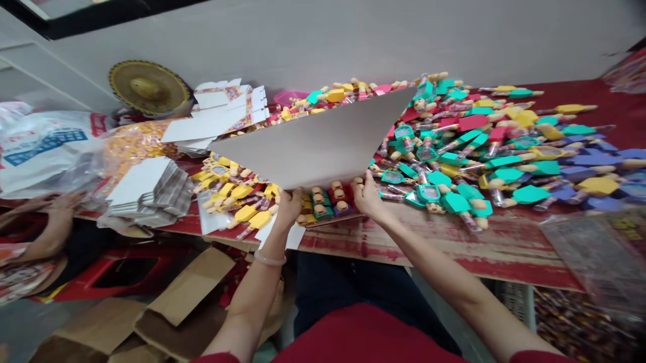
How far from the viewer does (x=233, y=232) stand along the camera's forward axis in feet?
1.800

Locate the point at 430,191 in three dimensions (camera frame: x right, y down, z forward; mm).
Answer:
(349, 41, 496)

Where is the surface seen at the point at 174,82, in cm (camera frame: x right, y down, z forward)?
(-92.2, -84.9, 102.1)

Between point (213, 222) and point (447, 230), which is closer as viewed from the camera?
point (447, 230)

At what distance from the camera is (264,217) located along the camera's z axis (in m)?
0.546

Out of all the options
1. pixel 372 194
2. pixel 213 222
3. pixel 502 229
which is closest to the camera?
pixel 372 194

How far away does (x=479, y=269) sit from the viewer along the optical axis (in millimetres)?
394

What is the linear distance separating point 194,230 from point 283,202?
18.83 inches

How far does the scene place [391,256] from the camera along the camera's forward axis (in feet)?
1.428

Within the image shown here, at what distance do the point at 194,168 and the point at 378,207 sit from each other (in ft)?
3.190

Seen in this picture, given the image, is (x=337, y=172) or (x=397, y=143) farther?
(x=397, y=143)

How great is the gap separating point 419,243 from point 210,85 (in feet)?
4.329

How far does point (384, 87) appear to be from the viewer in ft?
2.008

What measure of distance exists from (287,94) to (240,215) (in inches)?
40.09

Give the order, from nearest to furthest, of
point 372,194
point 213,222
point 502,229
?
point 372,194 → point 502,229 → point 213,222

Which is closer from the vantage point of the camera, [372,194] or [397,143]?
[372,194]

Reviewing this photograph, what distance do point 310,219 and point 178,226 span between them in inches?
22.74

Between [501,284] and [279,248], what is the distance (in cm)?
122.8

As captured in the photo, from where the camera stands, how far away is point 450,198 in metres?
0.463

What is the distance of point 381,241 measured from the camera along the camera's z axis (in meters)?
0.461

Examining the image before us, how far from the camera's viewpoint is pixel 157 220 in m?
0.560

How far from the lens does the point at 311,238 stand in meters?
0.499

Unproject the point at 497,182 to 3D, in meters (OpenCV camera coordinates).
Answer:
(0.502, 0.000, 0.445)
